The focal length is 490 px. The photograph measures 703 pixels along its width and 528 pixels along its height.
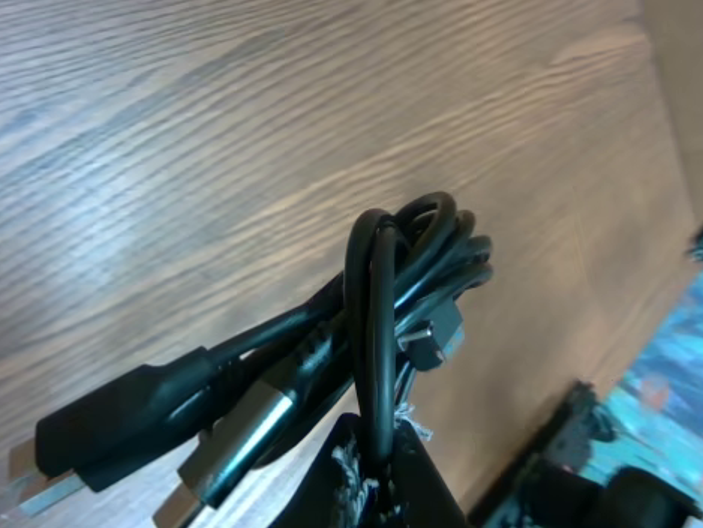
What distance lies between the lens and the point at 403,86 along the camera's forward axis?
0.456 meters

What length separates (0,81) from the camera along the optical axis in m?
0.300

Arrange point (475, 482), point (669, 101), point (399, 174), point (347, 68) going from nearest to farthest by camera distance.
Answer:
1. point (347, 68)
2. point (399, 174)
3. point (475, 482)
4. point (669, 101)

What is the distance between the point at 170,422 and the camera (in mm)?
107

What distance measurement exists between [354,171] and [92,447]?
0.347 metres

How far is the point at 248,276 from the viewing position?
0.376 meters

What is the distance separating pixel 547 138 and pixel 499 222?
136 millimetres

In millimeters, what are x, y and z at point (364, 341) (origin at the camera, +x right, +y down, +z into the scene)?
(3, 14, 90)

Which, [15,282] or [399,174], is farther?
[399,174]

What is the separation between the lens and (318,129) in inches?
16.09

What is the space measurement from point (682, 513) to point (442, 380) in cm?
22.7

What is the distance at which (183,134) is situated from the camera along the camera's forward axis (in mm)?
353

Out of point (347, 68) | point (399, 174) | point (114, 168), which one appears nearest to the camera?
point (114, 168)

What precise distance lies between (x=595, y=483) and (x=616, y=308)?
284 millimetres

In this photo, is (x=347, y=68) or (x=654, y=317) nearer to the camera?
(x=347, y=68)

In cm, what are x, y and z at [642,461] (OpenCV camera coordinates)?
(73.1, 49.6, 116.7)

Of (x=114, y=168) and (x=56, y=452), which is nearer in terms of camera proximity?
(x=56, y=452)

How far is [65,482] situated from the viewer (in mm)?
109

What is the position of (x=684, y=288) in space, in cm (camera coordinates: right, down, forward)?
(54.1, 4.0, 75.3)

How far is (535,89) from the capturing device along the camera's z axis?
0.558m

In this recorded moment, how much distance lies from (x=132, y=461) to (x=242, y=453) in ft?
0.107

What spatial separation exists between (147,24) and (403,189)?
239 mm

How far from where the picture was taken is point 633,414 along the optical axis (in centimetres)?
111.8
